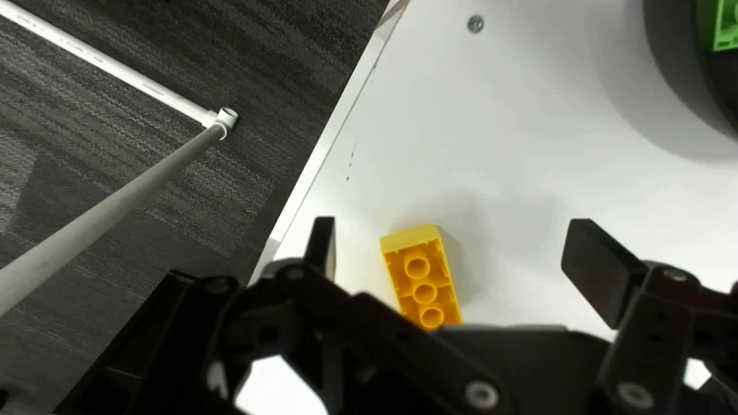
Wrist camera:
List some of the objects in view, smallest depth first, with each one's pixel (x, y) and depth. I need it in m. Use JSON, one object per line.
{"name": "black bowl", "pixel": [706, 82], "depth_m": 0.150}
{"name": "yellow toy brick", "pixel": [415, 260], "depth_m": 0.224}

